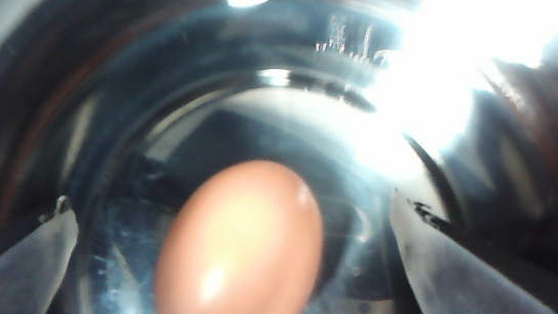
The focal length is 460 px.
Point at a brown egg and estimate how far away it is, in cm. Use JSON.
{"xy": [238, 256], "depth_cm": 11.3}
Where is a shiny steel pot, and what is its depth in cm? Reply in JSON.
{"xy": [157, 30], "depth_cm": 16.2}
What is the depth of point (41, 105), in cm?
15.5
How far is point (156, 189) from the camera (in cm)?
18.4
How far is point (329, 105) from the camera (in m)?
0.191
